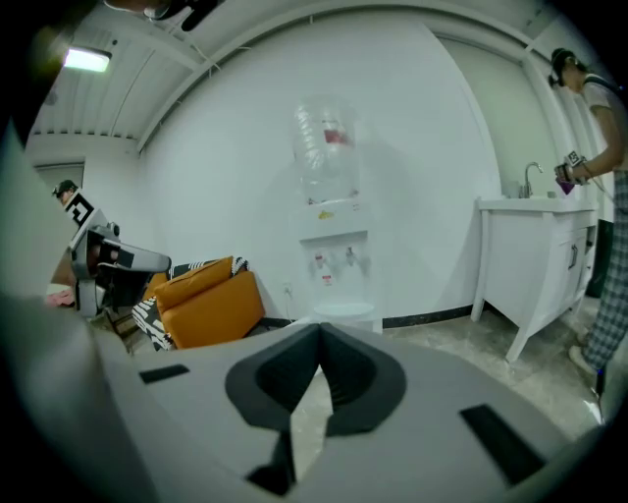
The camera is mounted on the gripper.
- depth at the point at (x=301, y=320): 61.5 cm.
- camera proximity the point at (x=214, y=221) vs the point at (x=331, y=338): The point at (x=331, y=338).
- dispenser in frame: Yep.
